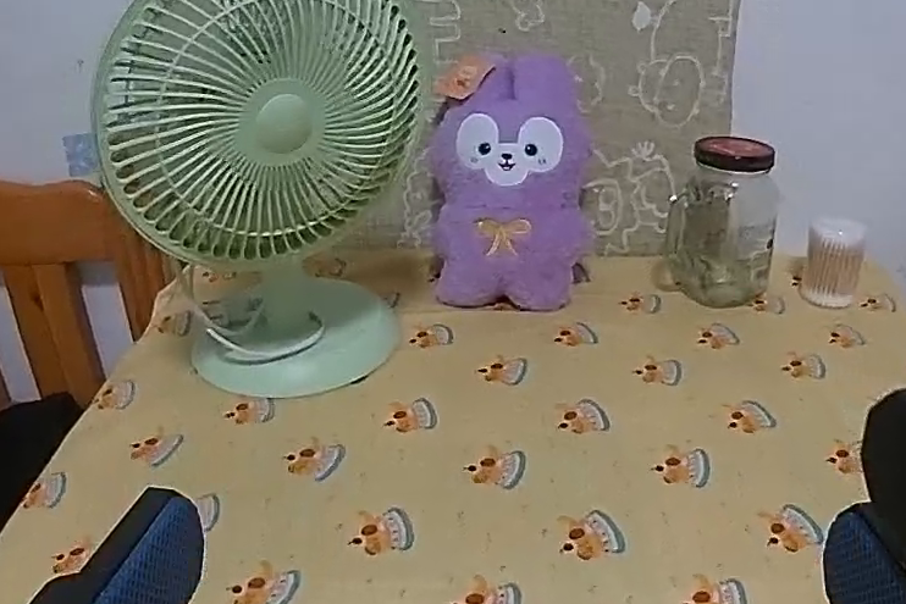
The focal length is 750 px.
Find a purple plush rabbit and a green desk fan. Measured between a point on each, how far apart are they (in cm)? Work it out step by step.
Purple plush rabbit: at (510, 153), depth: about 62.3 cm
Green desk fan: at (259, 98), depth: about 39.7 cm
Difference across the image: about 14.2 cm
Depth difference = 62.3 - 39.7 = 22.6 cm
Distance = sqrt(difference across the image^2 + depth difference^2) = sqrt(14.2^2 + 22.6^2) = 26.7 cm
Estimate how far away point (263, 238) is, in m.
0.448
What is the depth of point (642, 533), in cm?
40.1
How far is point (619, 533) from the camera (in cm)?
40.1
